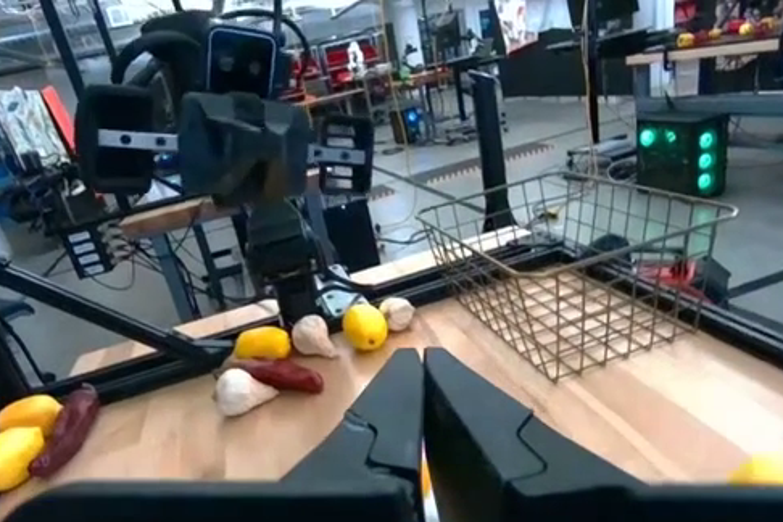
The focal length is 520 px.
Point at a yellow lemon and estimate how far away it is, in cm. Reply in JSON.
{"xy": [363, 323], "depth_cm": 61.4}
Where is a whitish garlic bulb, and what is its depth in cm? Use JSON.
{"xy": [310, 332], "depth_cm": 63.5}
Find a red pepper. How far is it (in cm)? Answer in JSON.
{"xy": [285, 376], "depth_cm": 57.4}
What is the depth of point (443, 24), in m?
4.993
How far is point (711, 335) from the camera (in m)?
0.505
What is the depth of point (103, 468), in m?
0.520
